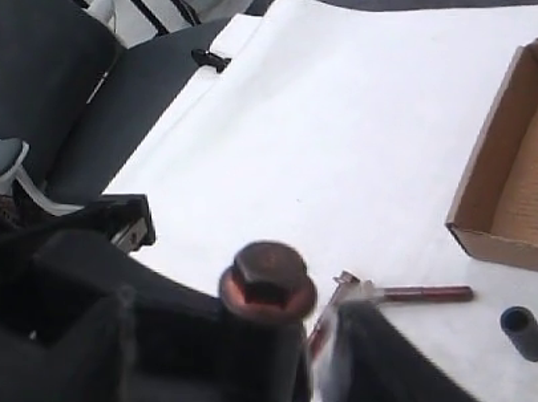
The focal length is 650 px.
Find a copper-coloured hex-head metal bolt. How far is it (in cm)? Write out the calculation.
Location: (269, 288)
Opposite edges: (219, 283), (312, 283)
Size in the image = 312 − 219 = 93 px
Real size ≈ 1.8 cm
Depth = focal length × real size / size in the image = 650 × 1.8 / 93 = 12.6 cm
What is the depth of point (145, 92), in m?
1.52
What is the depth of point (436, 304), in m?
0.42
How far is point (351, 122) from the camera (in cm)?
56.9
